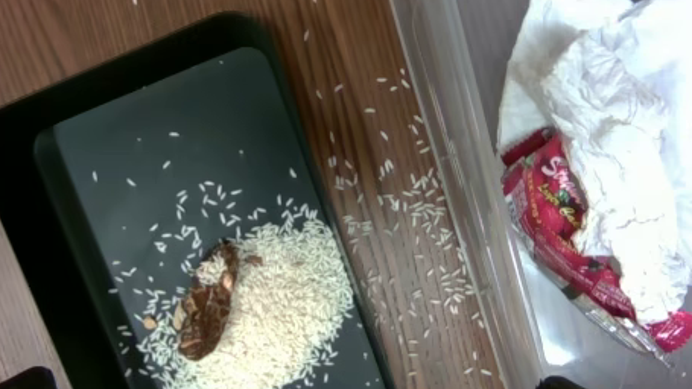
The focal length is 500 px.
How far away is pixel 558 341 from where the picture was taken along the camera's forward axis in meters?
0.310

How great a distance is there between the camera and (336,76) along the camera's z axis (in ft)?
0.984

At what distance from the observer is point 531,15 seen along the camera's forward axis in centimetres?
28.2

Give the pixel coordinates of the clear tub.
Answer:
(449, 128)

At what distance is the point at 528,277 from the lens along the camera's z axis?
0.996ft

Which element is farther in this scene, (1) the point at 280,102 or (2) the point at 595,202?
(1) the point at 280,102

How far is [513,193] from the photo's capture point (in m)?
0.261

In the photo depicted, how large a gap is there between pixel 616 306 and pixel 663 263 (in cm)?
3.2

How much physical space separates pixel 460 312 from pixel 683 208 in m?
0.133

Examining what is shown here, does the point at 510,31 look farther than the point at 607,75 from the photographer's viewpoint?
Yes

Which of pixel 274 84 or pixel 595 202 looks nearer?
pixel 595 202

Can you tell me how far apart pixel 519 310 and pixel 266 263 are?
15.6cm

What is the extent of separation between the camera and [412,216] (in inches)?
12.07

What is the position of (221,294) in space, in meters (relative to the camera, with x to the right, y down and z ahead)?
(-0.076, 0.060, 0.291)

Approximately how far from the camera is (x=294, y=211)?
0.305 m

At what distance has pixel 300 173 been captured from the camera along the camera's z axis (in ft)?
0.992

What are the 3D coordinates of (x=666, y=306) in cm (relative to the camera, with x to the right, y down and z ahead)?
(16.2, 5.7, 26.3)

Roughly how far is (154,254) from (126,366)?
82mm
